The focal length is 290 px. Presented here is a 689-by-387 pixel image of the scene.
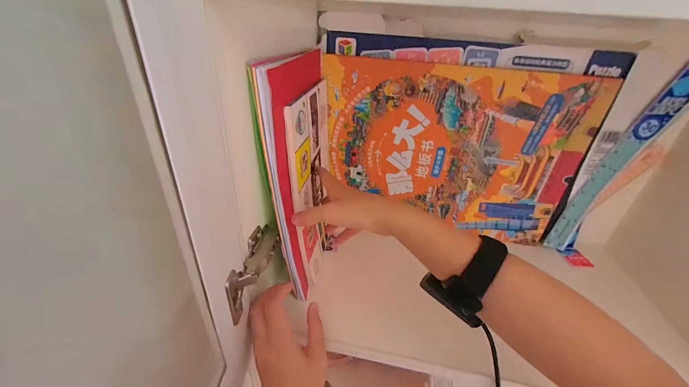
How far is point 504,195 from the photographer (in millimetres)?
495

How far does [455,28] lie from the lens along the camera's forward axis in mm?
401

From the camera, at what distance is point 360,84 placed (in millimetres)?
451

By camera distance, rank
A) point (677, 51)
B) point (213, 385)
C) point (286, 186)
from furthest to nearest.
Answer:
point (677, 51) > point (286, 186) > point (213, 385)

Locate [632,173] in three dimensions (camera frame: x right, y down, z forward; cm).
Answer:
(47.6, -3.4, 47.9)

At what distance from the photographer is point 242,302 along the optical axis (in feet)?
0.984

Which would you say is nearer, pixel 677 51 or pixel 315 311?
pixel 315 311

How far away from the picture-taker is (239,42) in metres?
0.406

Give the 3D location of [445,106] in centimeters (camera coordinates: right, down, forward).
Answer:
(15.5, -13.4, 44.4)

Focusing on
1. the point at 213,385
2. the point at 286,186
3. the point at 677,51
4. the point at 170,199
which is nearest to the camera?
the point at 170,199

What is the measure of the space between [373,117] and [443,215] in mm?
224

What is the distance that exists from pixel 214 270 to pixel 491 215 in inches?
18.26

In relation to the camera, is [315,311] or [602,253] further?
[602,253]

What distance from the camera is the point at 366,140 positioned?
0.494 m

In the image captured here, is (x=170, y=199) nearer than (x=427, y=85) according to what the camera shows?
Yes

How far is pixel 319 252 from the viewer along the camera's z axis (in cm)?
46.0

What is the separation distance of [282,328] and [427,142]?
13.74 inches

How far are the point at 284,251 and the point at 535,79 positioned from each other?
0.413 metres

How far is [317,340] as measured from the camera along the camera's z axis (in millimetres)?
321

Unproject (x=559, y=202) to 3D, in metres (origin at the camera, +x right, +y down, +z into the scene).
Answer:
(0.360, 0.015, 0.487)

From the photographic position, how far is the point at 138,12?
0.133m

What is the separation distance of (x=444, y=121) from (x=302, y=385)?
15.73 inches

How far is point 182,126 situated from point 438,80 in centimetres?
36.8
